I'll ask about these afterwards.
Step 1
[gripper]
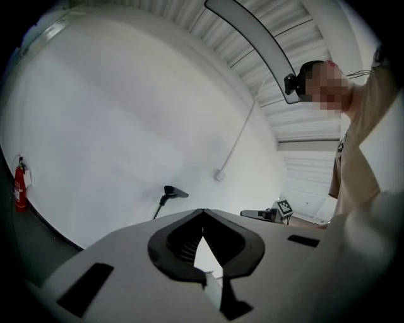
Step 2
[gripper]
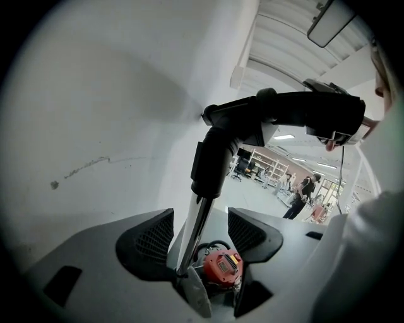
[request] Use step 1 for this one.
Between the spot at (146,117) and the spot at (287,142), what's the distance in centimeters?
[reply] 218.6 cm
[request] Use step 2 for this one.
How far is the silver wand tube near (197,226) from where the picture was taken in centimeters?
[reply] 12.4 cm
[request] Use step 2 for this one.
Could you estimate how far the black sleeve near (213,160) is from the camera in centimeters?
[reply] 9.4 cm
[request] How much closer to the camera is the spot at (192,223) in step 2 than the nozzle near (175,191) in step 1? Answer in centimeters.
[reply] 37.3 cm
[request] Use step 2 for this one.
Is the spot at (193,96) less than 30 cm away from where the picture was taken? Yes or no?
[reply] yes
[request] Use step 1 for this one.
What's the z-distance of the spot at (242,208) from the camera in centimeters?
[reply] 110.5 cm
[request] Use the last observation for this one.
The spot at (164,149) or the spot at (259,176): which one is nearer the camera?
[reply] the spot at (164,149)
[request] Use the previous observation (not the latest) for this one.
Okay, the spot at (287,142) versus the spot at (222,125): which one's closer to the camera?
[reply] the spot at (222,125)
